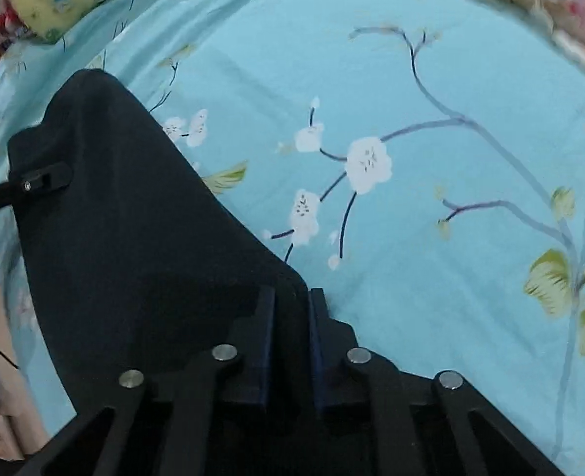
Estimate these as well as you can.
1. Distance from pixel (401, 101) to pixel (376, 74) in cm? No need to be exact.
3
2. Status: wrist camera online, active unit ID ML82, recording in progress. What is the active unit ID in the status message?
ML82
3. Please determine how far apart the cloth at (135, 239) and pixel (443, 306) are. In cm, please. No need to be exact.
14
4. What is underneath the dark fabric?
A light blue floral fabric
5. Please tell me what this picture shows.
A rumpled black cloth with small round metal studs lies on a light blue fabric printed with branches, white flowers and leaves.
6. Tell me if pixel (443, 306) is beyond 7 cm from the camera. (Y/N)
Y
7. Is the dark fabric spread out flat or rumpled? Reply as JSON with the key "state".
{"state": "rumpled"}
